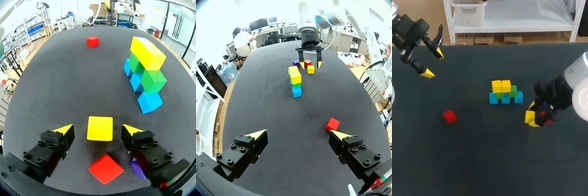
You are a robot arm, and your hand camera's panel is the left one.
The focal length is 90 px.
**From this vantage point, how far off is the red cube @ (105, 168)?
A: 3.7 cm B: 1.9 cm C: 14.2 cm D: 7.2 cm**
D: 7.2 cm

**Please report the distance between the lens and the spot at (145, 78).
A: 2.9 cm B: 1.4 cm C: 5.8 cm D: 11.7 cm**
D: 11.7 cm

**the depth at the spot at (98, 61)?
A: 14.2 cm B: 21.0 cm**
B: 21.0 cm

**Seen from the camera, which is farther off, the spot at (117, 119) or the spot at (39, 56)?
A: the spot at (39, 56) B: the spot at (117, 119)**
A: the spot at (39, 56)

